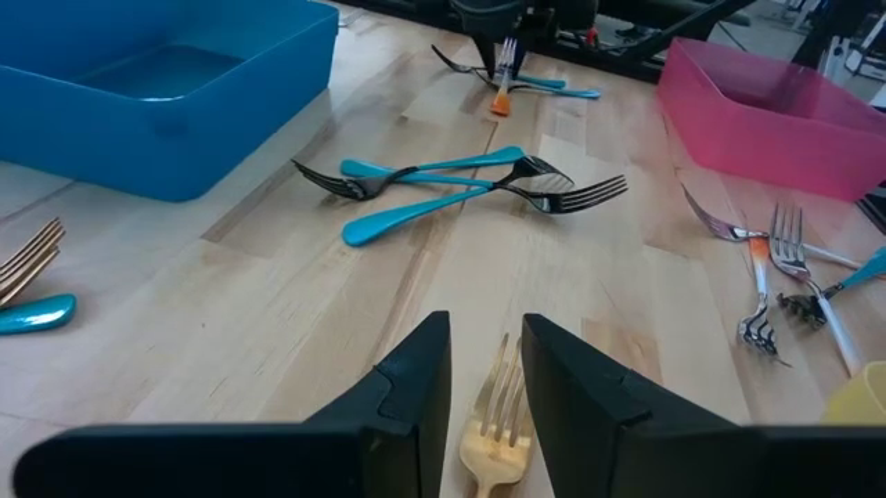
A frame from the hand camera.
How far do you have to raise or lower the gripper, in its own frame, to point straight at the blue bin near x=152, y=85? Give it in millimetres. The gripper's vertical error to the blue bin near x=152, y=85, expressed in its own frame, is 61 mm up.
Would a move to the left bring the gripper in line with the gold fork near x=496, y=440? no
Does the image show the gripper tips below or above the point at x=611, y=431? The gripper tips appear above the point at x=611, y=431 in the image.
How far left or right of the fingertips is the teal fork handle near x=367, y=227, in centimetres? It comes to 5.9 cm to the left.
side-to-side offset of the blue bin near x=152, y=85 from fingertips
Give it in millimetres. Something like 264 mm to the left.
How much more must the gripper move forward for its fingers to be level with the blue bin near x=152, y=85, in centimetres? Roughly 31.0 cm ahead of the tips.
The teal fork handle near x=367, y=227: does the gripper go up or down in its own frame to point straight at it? It's down in the gripper's frame.
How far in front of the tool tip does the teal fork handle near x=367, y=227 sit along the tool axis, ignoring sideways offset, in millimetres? Approximately 166 mm.
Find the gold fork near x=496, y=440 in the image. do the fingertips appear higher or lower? The fingertips are higher in the image.
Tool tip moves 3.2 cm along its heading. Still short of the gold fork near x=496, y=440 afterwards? yes
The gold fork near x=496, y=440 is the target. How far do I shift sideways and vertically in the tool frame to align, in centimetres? You'd move 1.0 cm to the right and 8.2 cm down.
